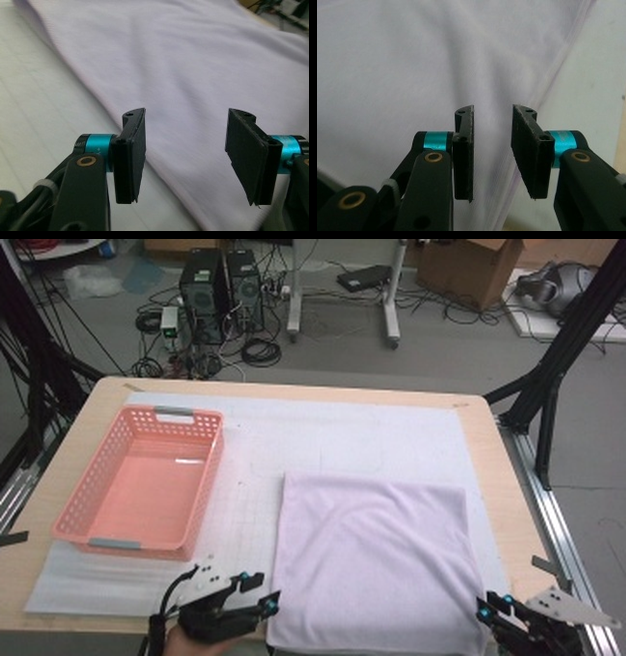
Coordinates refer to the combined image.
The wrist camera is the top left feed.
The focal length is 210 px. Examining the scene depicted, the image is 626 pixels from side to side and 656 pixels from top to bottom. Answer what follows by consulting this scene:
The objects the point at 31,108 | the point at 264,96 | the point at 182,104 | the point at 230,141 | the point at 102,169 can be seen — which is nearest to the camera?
the point at 102,169

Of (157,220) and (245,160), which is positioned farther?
(157,220)

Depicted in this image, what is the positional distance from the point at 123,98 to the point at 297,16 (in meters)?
3.51

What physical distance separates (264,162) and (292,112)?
20.0cm

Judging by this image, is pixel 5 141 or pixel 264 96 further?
pixel 264 96

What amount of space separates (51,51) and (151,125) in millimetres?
117

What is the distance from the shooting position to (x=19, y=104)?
0.15 meters

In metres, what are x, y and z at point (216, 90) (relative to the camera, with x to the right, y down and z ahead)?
(0.065, -0.025, 0.213)

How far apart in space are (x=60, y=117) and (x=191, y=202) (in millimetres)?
107

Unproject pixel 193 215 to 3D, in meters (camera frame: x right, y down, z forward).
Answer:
(0.024, 0.061, 0.126)

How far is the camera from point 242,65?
261mm

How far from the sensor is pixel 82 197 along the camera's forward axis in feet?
0.18

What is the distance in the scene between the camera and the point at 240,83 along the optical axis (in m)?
0.23

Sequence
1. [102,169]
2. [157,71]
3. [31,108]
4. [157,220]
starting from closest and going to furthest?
[102,169], [157,220], [31,108], [157,71]

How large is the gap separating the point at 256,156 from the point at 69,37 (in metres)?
0.21

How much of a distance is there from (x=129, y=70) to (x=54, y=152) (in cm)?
10.4

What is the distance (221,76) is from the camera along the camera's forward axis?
0.764 feet

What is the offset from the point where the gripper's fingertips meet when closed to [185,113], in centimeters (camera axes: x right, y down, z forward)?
(1.1, -0.8, 6.8)

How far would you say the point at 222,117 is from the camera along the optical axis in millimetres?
186

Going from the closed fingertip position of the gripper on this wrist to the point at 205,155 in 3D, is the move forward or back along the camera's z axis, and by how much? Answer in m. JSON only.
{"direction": "forward", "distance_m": 0.041}

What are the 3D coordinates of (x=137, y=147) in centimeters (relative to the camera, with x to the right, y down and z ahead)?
(-0.6, 1.2, 7.9)

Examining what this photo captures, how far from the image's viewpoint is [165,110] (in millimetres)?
176

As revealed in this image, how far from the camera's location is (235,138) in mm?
88

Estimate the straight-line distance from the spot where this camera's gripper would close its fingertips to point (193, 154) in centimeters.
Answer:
4.7

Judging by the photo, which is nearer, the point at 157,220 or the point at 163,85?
the point at 157,220

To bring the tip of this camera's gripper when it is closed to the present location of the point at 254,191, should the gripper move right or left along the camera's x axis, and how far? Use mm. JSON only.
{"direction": "right", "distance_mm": 17}

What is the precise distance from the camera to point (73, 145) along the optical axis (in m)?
0.14
